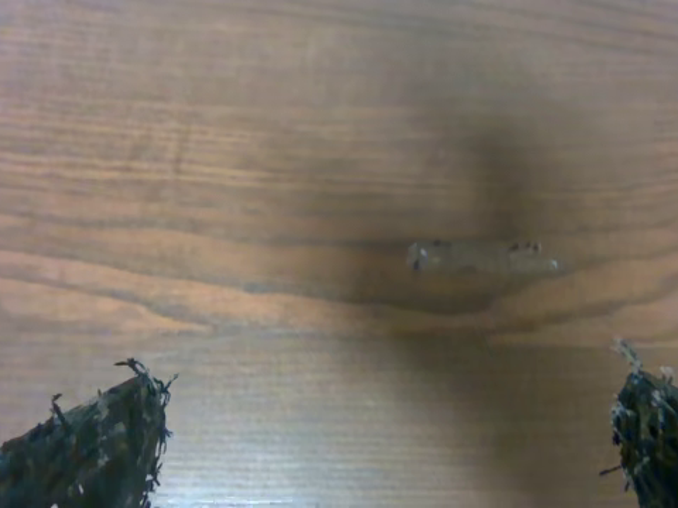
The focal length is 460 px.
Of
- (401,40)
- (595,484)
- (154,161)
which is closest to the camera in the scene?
(595,484)

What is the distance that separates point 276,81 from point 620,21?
0.235 m

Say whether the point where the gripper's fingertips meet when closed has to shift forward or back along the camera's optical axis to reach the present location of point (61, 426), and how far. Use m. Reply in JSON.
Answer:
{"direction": "back", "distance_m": 0.022}

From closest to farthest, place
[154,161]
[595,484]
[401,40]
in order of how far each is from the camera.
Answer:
[595,484]
[154,161]
[401,40]

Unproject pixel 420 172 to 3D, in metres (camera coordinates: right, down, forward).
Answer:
(0.047, -0.046, 0.257)

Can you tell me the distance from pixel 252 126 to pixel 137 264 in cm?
9.7

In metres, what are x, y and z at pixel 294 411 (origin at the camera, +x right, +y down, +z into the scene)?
(-0.020, 0.075, 0.220)

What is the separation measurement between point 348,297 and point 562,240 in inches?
4.87

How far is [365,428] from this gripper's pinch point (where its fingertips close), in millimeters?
132

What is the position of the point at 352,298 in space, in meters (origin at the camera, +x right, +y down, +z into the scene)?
(0.008, 0.023, 0.236)

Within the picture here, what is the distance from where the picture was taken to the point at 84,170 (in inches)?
10.11

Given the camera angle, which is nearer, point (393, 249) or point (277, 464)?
point (277, 464)

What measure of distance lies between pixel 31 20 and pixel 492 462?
1.169 feet

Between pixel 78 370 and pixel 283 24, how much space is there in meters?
0.225

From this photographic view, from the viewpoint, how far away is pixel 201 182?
0.255 meters

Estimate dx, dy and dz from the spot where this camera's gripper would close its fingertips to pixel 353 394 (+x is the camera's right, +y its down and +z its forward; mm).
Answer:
(0, 34, 127)

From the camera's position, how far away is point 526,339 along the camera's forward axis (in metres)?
0.229

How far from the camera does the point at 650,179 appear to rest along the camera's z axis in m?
0.257

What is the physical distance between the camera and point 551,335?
230 mm

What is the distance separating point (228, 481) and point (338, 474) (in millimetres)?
50

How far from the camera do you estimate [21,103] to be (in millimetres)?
269

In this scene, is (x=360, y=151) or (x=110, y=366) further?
(x=360, y=151)

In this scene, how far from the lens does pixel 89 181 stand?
255mm

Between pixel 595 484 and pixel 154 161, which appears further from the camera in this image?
pixel 154 161

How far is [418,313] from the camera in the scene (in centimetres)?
23.4

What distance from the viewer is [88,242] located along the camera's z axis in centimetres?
24.5

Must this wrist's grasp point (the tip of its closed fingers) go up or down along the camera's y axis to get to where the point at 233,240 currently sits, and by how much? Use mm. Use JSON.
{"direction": "up", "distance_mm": 41}
